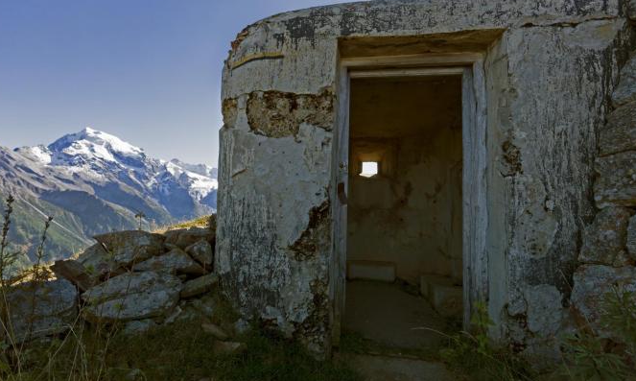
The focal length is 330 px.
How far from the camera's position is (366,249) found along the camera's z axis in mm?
5750

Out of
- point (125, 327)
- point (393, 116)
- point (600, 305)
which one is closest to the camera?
point (600, 305)

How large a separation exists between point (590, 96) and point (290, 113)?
80.2 inches

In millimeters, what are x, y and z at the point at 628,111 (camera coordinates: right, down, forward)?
(1895, -479, 2087)

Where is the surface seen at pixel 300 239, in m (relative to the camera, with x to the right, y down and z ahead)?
(-0.13, 0.36, 2.40)

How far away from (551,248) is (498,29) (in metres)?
1.53

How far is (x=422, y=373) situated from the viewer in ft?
7.83

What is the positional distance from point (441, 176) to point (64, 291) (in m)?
4.89

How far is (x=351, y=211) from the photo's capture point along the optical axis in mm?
5906

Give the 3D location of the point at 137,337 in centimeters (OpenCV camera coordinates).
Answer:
(-119, 97, 214)

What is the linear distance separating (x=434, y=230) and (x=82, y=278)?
4.64 meters

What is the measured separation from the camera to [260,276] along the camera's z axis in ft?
7.99

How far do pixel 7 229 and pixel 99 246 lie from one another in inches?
61.5

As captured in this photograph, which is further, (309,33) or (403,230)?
(403,230)

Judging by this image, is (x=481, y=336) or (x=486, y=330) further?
(x=486, y=330)

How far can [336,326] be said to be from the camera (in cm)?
259

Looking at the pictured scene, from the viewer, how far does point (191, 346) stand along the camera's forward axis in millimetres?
2113

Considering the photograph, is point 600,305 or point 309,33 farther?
point 309,33

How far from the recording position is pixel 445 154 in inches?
205

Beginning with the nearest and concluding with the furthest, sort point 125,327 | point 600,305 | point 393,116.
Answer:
point 600,305 < point 125,327 < point 393,116

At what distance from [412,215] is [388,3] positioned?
377 cm

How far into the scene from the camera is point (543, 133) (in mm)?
2275

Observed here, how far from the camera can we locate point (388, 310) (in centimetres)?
382
